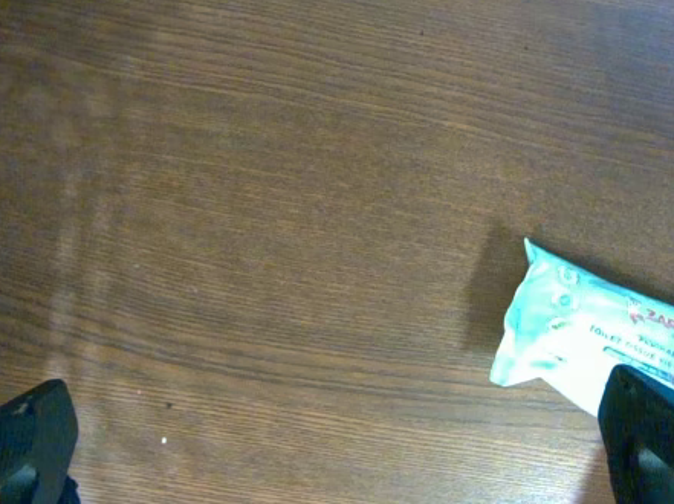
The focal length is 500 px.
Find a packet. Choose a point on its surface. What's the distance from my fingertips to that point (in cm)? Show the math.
Where the fingertips would meet: pixel (320, 405), depth ≈ 9.5 cm
Packet: pixel (586, 326), depth ≈ 26.2 cm
Forward = object depth - fingertip depth = 26.2 - 9.5 = 16.7 cm
Right of the fingertips ≈ 13.9 cm
Down from the fingertips ≈ 1.7 cm
Total distance = √(forward² + right² + down²) = √(16.7² + 13.9² + 1.7²) = 21.8 cm
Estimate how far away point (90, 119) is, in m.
0.294
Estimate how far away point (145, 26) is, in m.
0.303
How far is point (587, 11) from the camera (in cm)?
32.1
